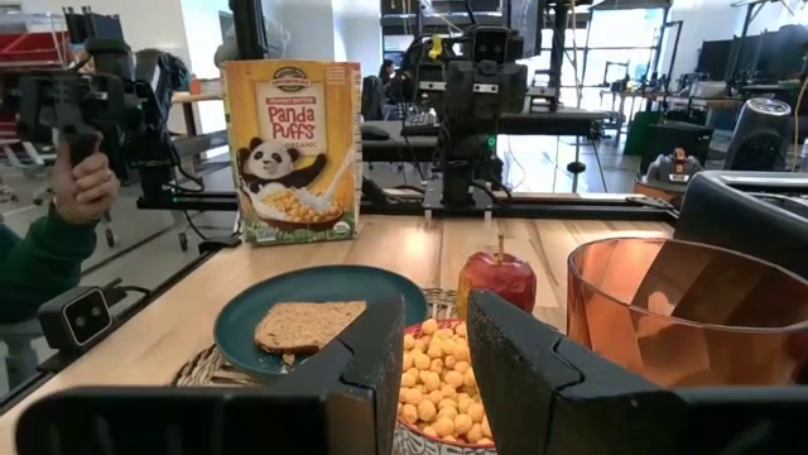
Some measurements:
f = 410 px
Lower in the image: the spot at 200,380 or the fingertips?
The spot at 200,380
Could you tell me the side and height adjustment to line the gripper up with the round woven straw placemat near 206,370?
Left by 18.1 cm / down by 18.3 cm
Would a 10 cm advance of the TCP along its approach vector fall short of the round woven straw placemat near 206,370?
Yes
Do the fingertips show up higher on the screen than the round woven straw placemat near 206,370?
Yes
